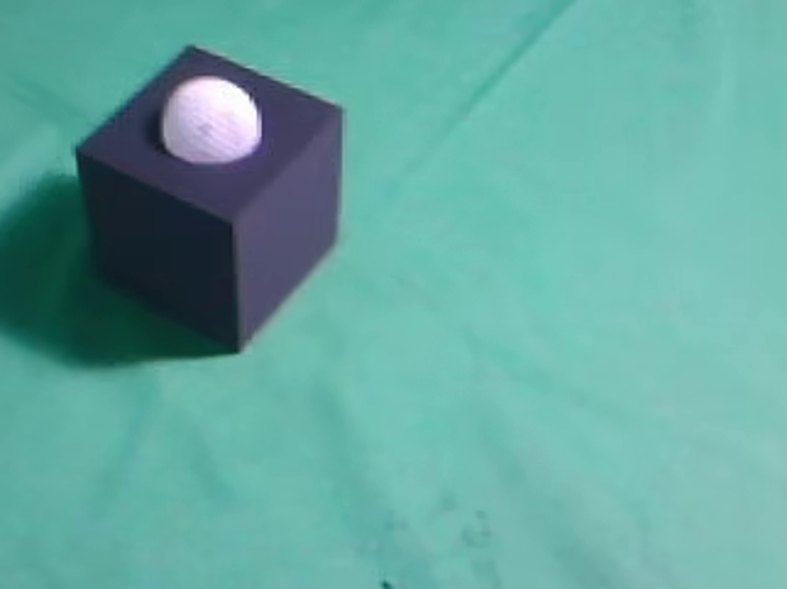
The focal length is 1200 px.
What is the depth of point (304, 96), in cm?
50.7
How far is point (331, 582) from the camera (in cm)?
44.6
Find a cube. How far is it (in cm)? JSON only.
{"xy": [230, 230], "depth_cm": 46.3}
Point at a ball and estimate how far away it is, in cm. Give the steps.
Position in the image: (211, 118)
Edge pixels: (160, 120), (260, 120)
Size in the image = 260 - 160 = 100 px
Physical size ≈ 4.0 cm
Depth = focal length * physical size / size in the image = 1200 * 4.0 / 100 = 48.0 cm
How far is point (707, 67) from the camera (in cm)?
64.2
